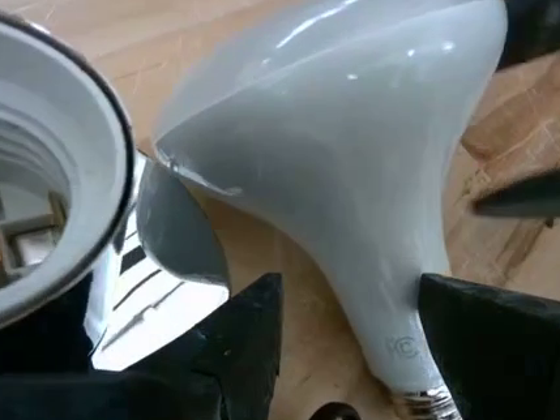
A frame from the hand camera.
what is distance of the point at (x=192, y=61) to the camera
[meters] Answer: 0.165 m.
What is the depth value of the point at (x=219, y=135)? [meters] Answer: 0.099 m.
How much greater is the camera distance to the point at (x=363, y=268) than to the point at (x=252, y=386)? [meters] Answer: 0.040 m.
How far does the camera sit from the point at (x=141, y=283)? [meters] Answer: 0.122 m.
